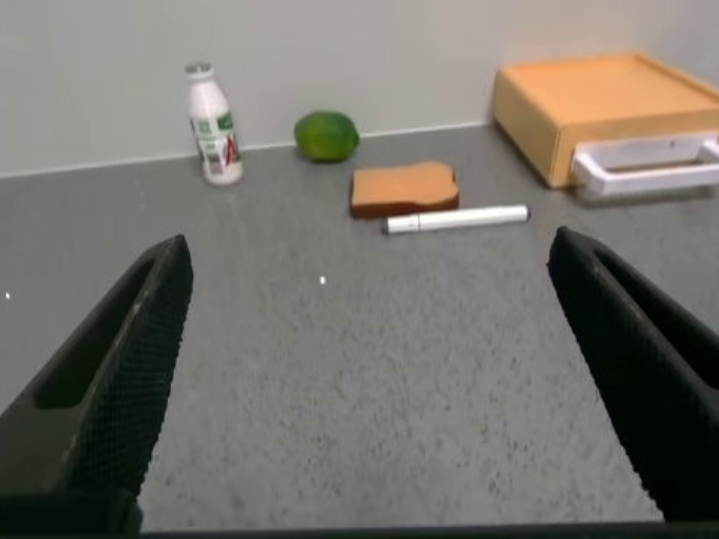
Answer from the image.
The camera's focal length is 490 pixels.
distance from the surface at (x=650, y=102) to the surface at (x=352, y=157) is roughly 34.8 centimetres
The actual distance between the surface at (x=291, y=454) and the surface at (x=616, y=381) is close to 25.7 centimetres.
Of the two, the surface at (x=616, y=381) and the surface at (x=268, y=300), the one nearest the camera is the surface at (x=616, y=381).
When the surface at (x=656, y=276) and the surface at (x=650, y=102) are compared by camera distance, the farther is the surface at (x=650, y=102).
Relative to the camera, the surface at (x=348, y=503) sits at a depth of 28.6 centimetres.
